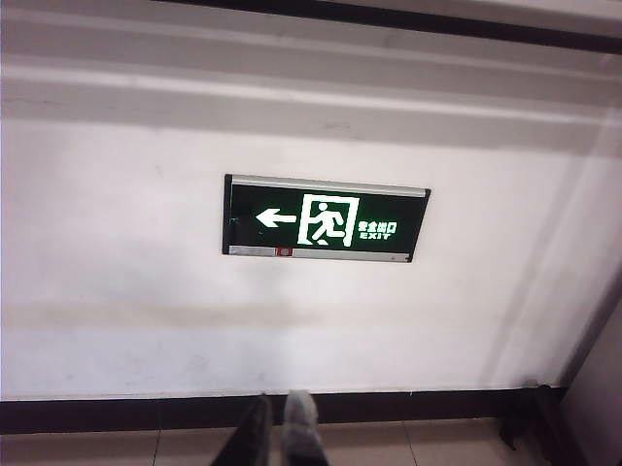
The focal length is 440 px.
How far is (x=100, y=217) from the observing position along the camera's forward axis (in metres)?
0.516

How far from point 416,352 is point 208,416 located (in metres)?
0.352

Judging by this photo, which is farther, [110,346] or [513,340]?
[513,340]

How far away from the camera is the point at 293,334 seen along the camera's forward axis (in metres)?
0.654

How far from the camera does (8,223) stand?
0.498 m

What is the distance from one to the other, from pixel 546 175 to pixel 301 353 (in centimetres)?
42.2

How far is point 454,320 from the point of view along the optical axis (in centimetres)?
67.1

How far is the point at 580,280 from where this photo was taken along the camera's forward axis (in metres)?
0.659

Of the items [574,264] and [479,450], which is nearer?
[574,264]

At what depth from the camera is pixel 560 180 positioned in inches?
22.36

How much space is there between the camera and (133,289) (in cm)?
57.6

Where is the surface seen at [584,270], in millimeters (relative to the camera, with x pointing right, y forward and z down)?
(393, 651, 57)

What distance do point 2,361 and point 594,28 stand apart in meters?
0.805

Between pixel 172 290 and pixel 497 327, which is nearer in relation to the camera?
pixel 172 290

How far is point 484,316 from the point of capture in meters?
0.673

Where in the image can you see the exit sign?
(327, 217)

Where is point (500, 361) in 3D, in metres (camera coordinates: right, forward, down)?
(0.302, 0.733, 0.215)

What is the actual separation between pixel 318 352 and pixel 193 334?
0.615 ft
